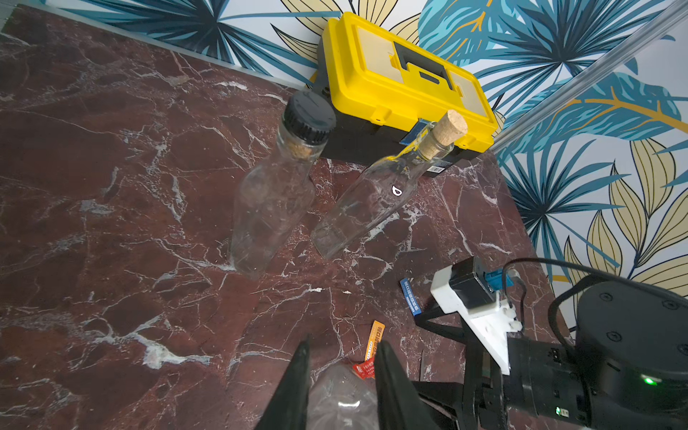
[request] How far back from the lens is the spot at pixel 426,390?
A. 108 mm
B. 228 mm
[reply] B
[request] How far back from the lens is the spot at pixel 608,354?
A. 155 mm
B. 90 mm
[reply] A
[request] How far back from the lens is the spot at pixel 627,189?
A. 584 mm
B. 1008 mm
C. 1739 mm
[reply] A
